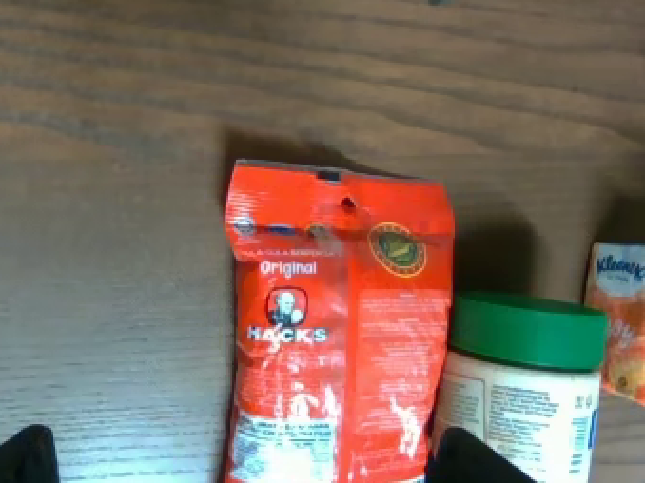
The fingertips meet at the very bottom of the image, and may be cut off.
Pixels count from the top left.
Input: Along the gripper's pointing direction, would the red foil snack pouch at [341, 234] lie beyond a 84 millimeters advance? (yes/no)
Output: Yes.
Input: Along the gripper's pointing direction, would the green lid lie beyond a 81 millimeters advance? (yes/no)
Output: Yes.
Input: The red foil snack pouch, left or right of the fingertips, and how much?
Output: Right: 44 millimeters.
Input: sideways move needed to align with the green lid?
Output: Right: 117 millimeters.
